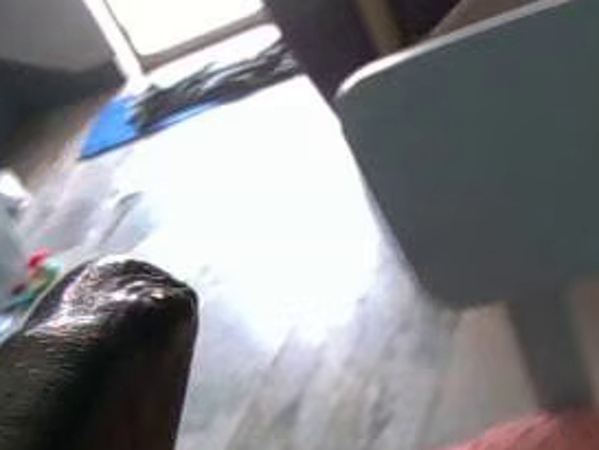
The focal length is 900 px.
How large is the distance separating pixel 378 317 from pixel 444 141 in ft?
2.86

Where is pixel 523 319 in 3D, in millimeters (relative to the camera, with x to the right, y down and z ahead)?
(158, 67, 621)

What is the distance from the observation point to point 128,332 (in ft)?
0.28

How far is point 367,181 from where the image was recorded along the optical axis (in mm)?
594

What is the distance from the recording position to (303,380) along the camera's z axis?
4.499 feet

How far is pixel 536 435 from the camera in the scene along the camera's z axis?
612mm

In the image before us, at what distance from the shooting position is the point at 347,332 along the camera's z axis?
1423mm

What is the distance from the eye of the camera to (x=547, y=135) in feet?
1.82

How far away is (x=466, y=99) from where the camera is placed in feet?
1.84

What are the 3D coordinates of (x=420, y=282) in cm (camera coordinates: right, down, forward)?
(8.4, 4.0, 61.5)

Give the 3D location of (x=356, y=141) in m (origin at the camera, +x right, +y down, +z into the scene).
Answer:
(0.038, -0.054, 0.585)

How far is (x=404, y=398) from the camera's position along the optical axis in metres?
1.24

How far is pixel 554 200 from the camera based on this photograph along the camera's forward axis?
1.876ft
